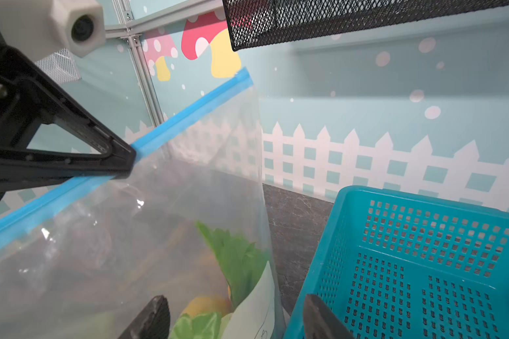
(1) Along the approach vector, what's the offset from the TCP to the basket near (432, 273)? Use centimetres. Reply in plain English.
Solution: Around 18.9cm to go.
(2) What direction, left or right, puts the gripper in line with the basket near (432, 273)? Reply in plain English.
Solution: Right.
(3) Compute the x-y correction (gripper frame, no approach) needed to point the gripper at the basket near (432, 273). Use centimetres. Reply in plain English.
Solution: Move the gripper 31.8cm right and 18.9cm down.
